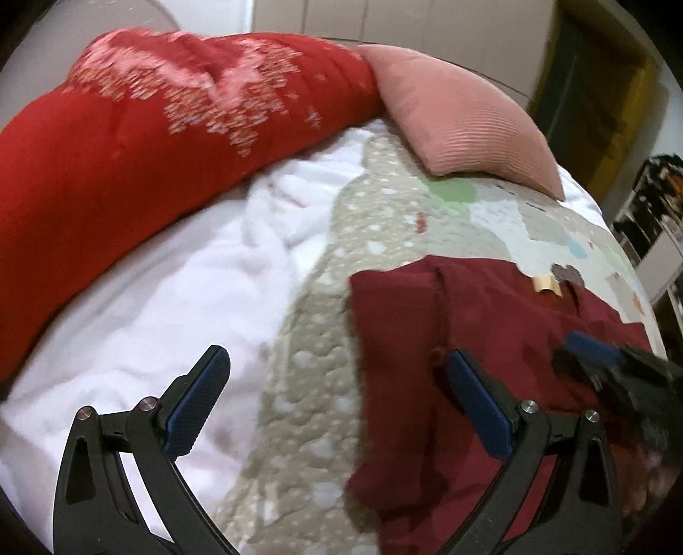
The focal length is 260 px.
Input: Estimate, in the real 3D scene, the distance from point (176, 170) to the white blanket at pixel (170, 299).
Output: Roughly 105 mm.
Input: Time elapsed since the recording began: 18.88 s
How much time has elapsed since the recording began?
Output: 18.88 s
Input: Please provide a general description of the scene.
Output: The scene shows what appears to be a bed covered with white fabric and a patterned blanket, with a red pillow and a pink one towards the back. A dark red folded cloth lies on the right. Black gripper fingers with blue pads extend into the foreground.
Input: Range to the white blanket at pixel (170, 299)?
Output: Roughly 179 mm.
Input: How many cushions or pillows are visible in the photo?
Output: Two cushions or pillows are visible.
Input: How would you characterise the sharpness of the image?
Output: Somewhat soft, with blur in places.
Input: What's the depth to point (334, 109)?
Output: 340 mm or so.
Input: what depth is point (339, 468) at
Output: Point (339, 468) sits about 120 mm away.
